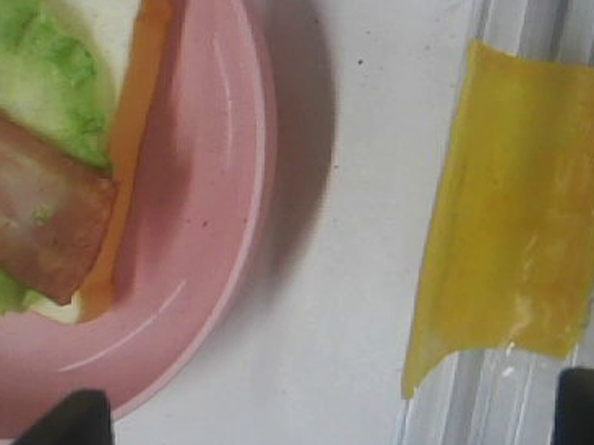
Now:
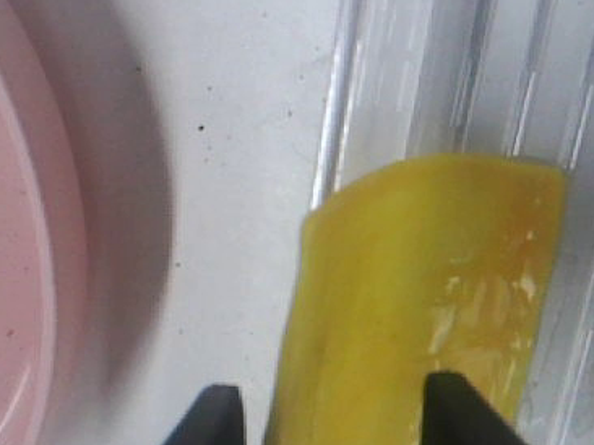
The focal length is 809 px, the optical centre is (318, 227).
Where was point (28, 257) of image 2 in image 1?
[227, 159]
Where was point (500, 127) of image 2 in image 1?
[584, 47]
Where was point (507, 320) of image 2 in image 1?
[589, 190]
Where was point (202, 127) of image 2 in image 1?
[361, 61]
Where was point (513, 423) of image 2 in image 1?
out of view
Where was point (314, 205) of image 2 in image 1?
[442, 115]
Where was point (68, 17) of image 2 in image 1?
out of view
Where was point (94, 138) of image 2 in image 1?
[279, 74]
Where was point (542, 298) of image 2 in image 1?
out of view
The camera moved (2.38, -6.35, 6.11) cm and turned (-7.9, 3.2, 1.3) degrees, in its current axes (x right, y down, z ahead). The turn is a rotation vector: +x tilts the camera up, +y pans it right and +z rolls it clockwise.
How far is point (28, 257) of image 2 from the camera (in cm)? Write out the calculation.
In image 1: (227, 159)
Lens distortion: small
Without the rotation = (227, 159) rotated by (7.9, -3.2, -1.3) degrees = (176, 46)
Parallax in y = 46 - 257 = -211 px
Pixels from centre = 46 - 227 = -181 px
Depth = (focal length · move down - pixels from centre · move ahead) / parallax = (809 · (-6.35) - (-181) · 6.11) / (-211) = (-5137.15 - (-1105.91)) / (-211) = -4031.24 / (-211) = 19.1 cm
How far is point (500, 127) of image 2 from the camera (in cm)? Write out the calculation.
In image 1: (584, 47)
Lens distortion: small
Without the rotation = (584, 47) rotated by (7.9, -3.2, -1.3) degrees = (539, -76)
Parallax in y = -76 - 127 = -203 px
Pixels from centre = -76 - 227 = -303 px
Depth = (focal length · move down - pixels from centre · move ahead) / parallax = (809 · (-6.35) - (-303) · 6.11) / (-203) = (-5137.15 - (-1851.33)) / (-203) = -3285.82 / (-203) = 16.2 cm
